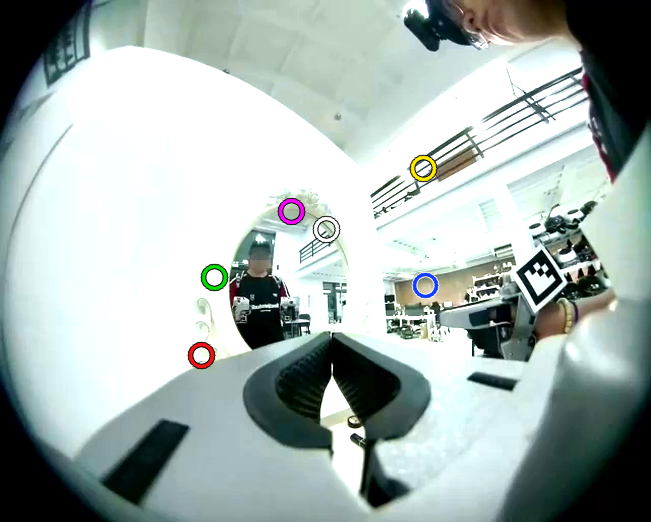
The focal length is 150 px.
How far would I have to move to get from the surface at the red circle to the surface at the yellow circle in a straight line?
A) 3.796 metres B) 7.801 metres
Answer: A)
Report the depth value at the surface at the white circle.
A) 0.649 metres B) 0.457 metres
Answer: A)
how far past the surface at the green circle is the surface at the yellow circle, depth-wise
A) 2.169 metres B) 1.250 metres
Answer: A)
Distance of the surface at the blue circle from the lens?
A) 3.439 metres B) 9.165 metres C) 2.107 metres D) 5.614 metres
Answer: D)
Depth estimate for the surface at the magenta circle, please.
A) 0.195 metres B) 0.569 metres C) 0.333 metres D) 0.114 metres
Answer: B)
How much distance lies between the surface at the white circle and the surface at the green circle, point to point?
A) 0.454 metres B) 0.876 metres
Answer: A)
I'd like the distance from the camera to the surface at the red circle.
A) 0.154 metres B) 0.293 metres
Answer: B)
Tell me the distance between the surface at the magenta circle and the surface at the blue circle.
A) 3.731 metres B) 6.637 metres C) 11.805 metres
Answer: B)
